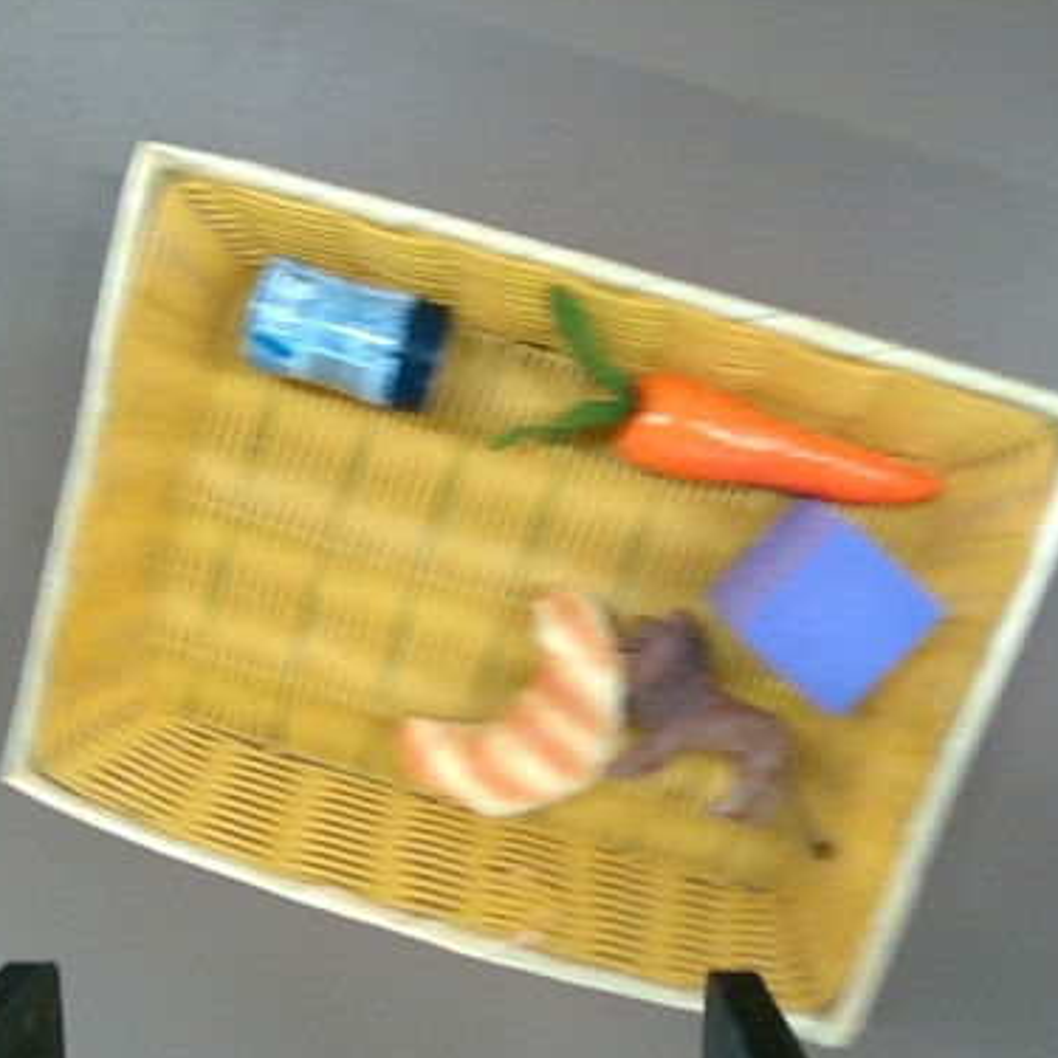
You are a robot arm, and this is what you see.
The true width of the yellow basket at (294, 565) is 0.39 metres.
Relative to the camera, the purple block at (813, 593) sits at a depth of 0.44 metres.
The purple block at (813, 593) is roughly 0.08 metres across.
